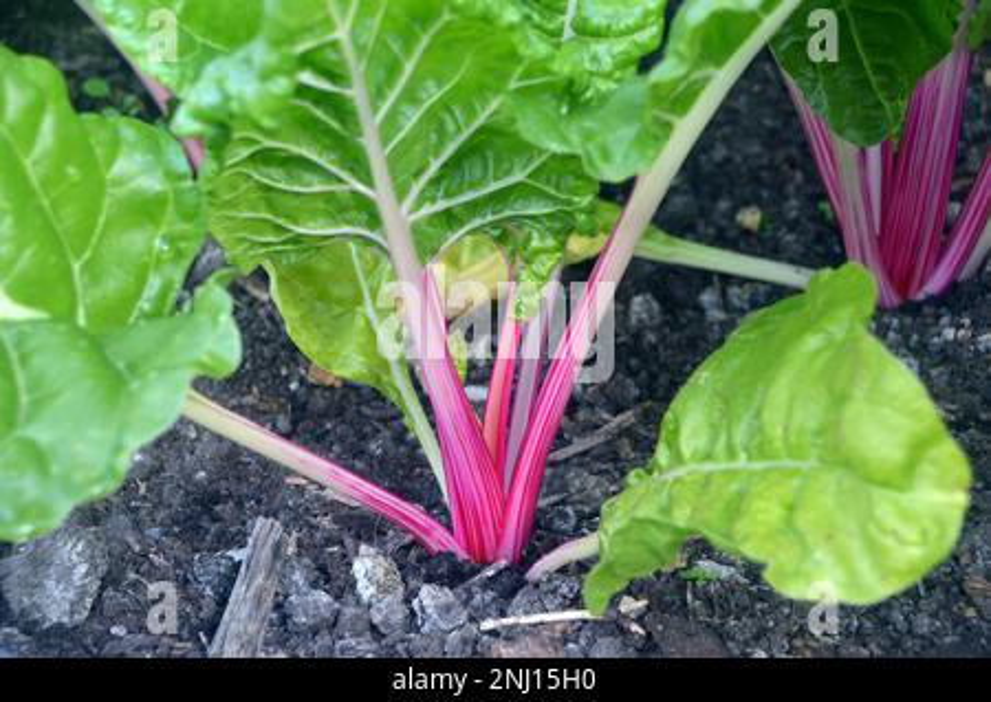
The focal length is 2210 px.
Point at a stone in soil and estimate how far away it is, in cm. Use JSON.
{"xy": [375, 577], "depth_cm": 88.9}
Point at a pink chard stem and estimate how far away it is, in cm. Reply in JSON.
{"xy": [322, 474], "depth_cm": 88.8}
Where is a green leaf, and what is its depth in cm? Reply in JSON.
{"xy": [798, 458], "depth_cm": 75.8}
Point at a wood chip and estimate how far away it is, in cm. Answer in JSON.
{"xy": [252, 595], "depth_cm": 88.3}
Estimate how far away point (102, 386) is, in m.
0.74
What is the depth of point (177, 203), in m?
0.83
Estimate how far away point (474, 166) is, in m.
0.86
